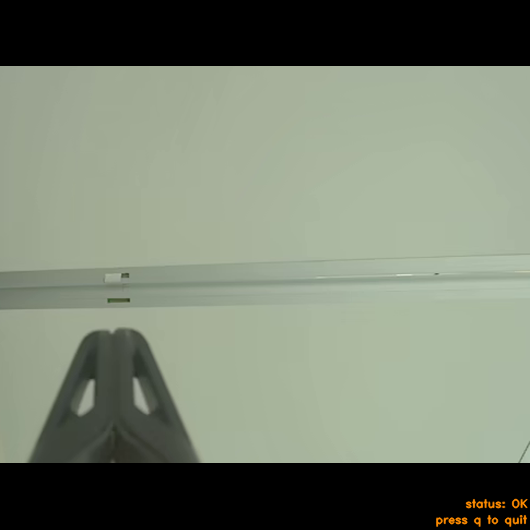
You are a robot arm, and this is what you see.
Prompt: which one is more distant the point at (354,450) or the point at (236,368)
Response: The point at (354,450).

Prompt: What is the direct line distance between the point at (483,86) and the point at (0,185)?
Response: 0.60 metres.

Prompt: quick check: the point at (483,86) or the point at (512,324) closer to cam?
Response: The point at (483,86).

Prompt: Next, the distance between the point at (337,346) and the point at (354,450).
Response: 0.25 metres.

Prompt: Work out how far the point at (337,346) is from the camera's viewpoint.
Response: 0.92 metres.

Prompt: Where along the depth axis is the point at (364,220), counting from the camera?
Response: 0.81 metres.

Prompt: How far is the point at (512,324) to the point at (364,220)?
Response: 0.33 metres.

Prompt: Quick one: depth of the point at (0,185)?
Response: 0.66 metres.

